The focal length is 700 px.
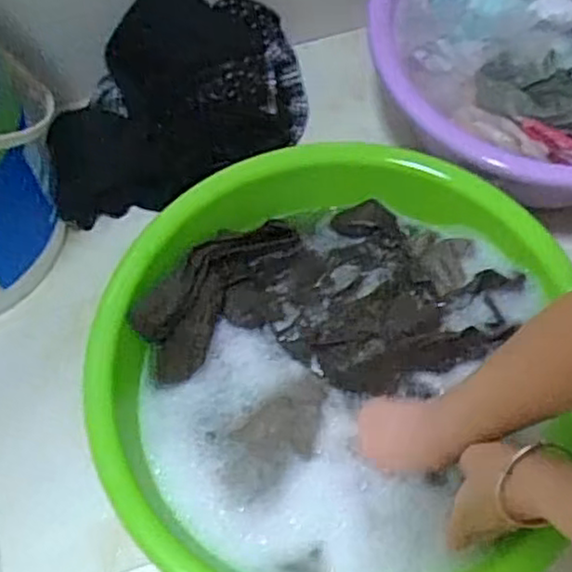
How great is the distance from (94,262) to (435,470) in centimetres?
44.8

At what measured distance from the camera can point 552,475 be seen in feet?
1.513

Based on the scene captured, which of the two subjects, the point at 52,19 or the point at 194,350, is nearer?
the point at 194,350

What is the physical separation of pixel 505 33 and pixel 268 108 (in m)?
0.286

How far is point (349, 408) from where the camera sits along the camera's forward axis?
0.647m

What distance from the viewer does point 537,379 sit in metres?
0.464

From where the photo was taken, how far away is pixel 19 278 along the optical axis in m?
0.779

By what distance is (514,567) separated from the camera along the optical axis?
0.530m

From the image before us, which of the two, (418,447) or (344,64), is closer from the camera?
(418,447)

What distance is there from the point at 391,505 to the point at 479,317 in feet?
0.628

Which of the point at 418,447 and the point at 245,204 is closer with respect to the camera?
the point at 418,447

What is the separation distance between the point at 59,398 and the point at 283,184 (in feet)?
1.111

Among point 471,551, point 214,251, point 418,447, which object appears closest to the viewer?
point 471,551

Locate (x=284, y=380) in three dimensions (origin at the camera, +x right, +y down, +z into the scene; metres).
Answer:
(-0.001, 0.089, 0.661)

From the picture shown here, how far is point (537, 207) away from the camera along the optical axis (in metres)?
0.815

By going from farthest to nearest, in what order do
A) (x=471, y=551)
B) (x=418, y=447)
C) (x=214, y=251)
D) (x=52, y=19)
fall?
(x=52, y=19)
(x=214, y=251)
(x=418, y=447)
(x=471, y=551)

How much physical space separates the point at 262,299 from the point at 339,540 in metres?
0.232

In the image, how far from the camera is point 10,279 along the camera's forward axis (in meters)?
0.765

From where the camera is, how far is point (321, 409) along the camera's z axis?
2.125ft

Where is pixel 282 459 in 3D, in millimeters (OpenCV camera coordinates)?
(-3, 154, 624)

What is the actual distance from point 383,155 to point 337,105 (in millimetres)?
231

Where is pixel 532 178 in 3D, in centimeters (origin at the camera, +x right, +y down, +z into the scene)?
(24.2, -10.5, 68.4)

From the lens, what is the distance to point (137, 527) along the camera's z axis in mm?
555
